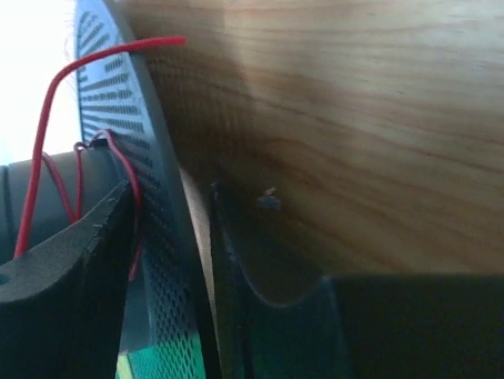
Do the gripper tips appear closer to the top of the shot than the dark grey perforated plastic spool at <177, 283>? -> yes
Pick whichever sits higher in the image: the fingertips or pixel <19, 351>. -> the fingertips
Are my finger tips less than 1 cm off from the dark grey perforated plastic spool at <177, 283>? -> no
